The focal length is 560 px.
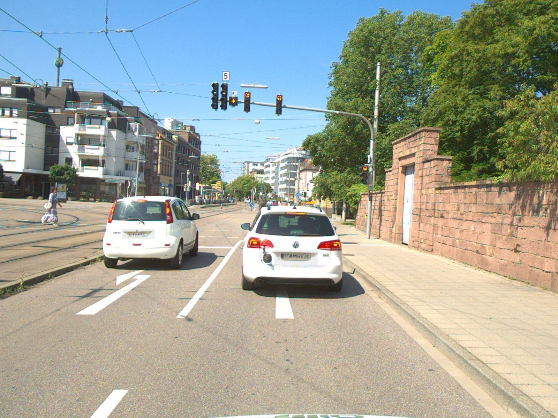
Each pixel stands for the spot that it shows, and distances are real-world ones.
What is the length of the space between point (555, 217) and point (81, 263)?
31.4 feet

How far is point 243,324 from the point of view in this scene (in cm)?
717

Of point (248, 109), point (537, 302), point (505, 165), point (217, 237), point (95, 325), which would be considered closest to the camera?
point (95, 325)

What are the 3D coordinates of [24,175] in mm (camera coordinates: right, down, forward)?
(-33573, -4216, 74950)

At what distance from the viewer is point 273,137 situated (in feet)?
224

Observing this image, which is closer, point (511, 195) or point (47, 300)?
point (47, 300)

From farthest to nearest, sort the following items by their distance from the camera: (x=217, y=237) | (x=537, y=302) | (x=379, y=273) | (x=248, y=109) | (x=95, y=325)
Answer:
(x=248, y=109) > (x=217, y=237) > (x=379, y=273) > (x=537, y=302) > (x=95, y=325)

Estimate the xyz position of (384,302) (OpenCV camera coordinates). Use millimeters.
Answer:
(1660, 1394, 8821)

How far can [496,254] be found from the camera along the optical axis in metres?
12.2

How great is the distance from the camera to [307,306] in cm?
857

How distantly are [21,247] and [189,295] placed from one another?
8088 mm

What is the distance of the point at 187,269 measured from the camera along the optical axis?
12.2 metres

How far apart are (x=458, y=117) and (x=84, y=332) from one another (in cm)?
2035

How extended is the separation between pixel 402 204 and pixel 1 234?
47.8 feet

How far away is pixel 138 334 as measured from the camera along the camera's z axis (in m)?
6.59

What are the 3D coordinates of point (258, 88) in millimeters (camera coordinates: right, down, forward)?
(-1270, -7203, 35256)

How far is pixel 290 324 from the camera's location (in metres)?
7.17

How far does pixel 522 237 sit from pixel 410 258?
3971 mm

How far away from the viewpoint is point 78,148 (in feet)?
259

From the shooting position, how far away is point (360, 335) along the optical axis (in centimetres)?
672

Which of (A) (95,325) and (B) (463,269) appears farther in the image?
(B) (463,269)

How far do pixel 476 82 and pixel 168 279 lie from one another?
20.5 meters

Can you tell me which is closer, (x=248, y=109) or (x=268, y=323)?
(x=268, y=323)
